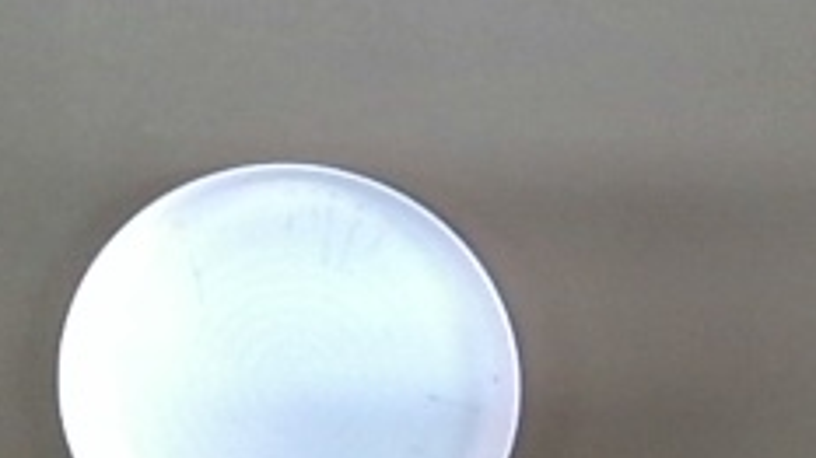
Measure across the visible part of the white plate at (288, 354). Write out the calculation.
Actual span ≈ 18.4 cm
Edges: (61, 384), (516, 384)
Apparent span = 516 − 61 = 455 px
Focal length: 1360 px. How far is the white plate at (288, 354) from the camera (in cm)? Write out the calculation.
Depth = focal length × actual span / apparent span = 1360 × 18.4 / 455 = 55.0 cm
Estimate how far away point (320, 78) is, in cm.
53.3
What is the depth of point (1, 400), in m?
0.564
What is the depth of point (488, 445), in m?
0.555
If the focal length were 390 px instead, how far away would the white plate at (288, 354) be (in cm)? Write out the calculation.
Depth = focal length × actual span / apparent span = 390 × 18.4 / 455 = 15.8 cm
